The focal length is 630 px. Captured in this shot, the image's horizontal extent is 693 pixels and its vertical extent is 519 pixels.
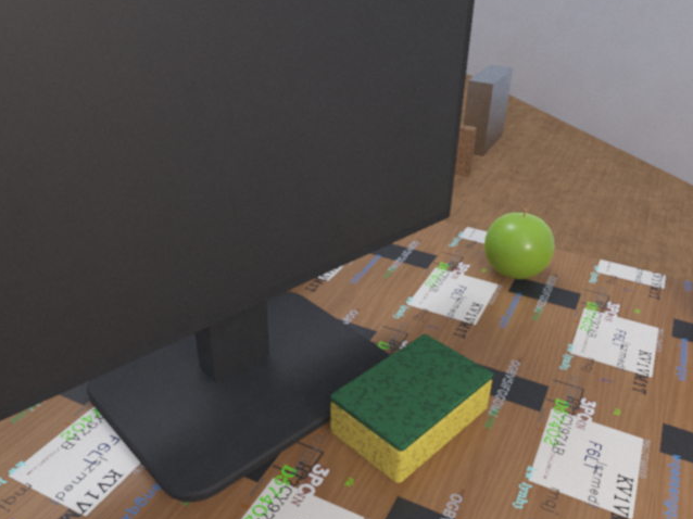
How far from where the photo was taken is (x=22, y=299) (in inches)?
14.81

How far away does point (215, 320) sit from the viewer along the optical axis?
486 millimetres

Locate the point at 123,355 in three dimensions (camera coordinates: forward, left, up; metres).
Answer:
(0.441, 0.154, -0.066)

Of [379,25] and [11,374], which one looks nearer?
[11,374]

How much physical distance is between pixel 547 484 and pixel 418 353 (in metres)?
0.141

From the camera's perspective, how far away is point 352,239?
0.558 m

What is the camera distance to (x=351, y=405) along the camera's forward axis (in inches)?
18.29

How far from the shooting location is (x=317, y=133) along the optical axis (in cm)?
48.1

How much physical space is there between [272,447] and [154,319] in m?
0.127

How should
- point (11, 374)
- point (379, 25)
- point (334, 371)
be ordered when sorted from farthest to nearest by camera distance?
point (334, 371), point (379, 25), point (11, 374)

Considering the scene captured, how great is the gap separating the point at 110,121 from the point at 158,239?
86mm

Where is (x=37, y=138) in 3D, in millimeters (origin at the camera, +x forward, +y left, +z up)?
(347, 166, 65)

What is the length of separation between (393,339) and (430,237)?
214mm

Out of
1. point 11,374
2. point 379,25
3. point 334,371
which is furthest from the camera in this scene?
point 334,371

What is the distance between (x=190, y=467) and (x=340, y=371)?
0.484 ft

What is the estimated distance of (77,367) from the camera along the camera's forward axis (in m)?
0.420

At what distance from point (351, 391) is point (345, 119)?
211 mm

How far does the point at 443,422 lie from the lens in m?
0.463

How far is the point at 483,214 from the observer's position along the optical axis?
9.246 ft

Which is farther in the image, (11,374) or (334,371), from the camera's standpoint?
(334,371)

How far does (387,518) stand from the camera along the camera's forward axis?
0.426 meters

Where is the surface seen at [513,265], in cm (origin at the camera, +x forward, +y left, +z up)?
(65.9, -17.8, -0.6)
